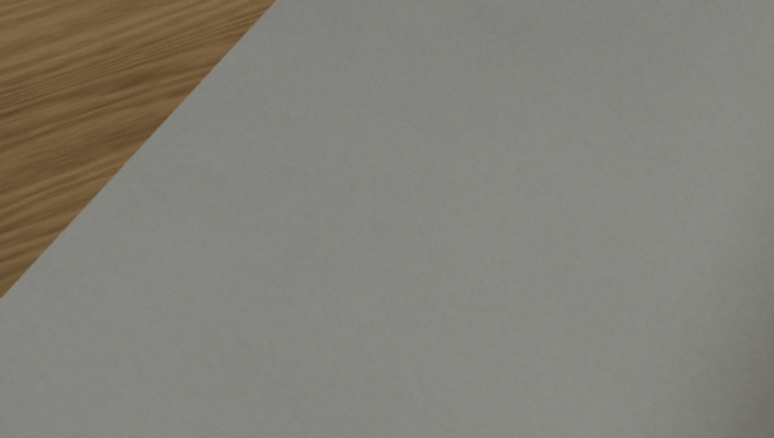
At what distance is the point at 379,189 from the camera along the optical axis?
0.570 ft

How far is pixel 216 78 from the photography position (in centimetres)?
17.6

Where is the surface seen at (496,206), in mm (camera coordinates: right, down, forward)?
(12, -1, 176)

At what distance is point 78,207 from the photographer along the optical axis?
2.572 ft

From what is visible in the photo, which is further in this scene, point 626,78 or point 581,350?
point 626,78

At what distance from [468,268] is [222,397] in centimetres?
3.1

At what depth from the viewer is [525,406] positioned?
0.164 metres

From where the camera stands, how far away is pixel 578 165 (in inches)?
7.15

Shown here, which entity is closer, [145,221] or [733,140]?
[145,221]

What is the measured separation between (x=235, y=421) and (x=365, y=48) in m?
0.049

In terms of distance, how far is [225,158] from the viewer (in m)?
0.171

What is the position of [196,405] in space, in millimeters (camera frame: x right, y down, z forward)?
(-19, 18, 156)

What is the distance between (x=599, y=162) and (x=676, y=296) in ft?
0.059

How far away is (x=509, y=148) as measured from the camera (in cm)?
18.1

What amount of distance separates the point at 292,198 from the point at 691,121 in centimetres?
5.0

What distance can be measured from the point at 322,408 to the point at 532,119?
0.045m

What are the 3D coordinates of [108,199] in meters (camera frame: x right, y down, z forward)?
(-0.029, -0.002, 0.165)

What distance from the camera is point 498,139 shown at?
0.594ft

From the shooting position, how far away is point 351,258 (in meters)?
0.168
